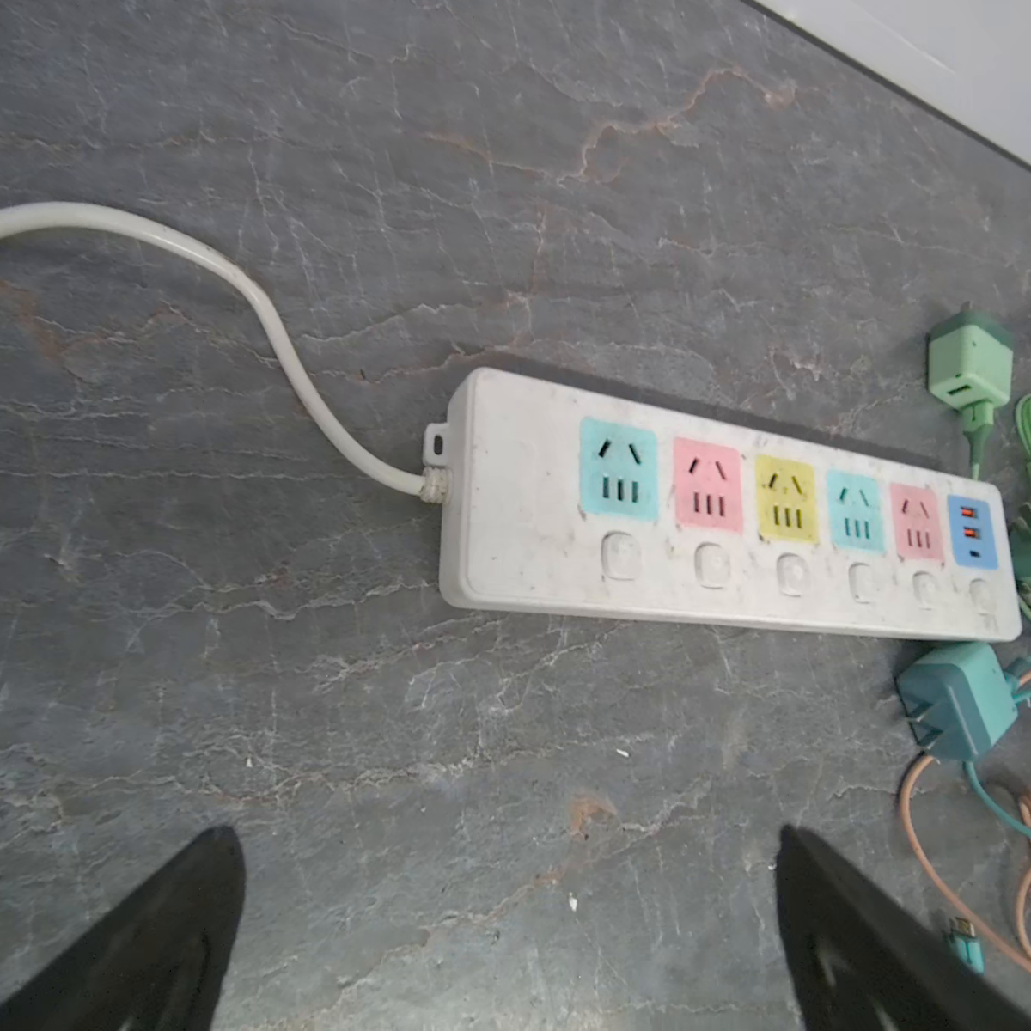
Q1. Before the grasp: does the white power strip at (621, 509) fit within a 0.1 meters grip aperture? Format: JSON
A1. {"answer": true}

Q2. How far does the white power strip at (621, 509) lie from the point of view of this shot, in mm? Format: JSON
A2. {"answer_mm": 215}

